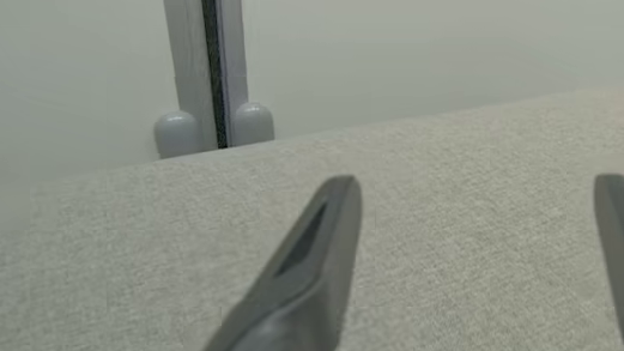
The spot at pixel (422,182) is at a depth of 28.1 centimetres.
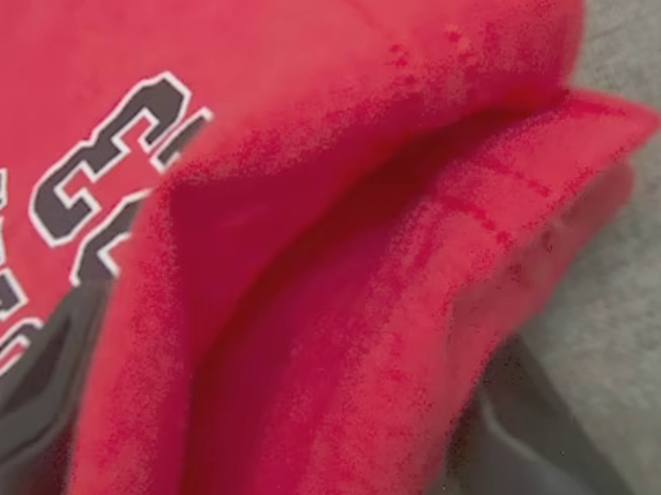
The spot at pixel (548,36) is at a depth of 8.2 centimetres.
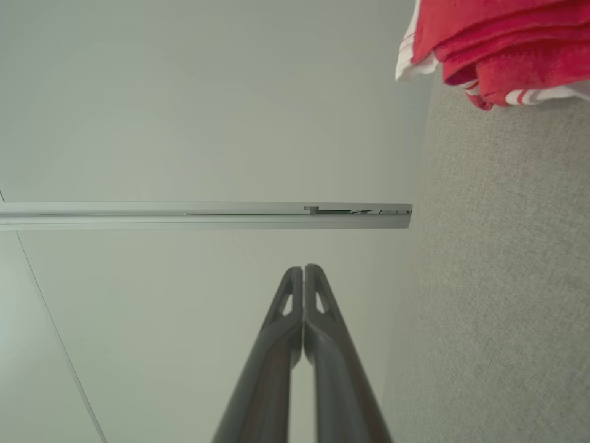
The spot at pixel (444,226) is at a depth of 31.0 centimetres.
